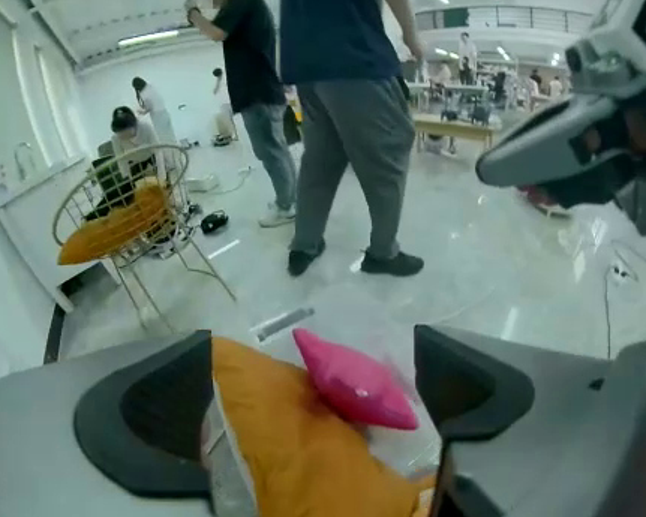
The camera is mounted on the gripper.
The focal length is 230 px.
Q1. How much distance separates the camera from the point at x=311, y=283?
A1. 39.6 in

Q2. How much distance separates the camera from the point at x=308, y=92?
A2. 24.3 in

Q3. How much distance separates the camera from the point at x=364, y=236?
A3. 48.8 in

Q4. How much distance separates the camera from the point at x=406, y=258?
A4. 38.3 in

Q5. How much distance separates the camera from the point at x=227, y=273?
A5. 43.4 in

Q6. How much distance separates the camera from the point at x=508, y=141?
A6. 4.4 in

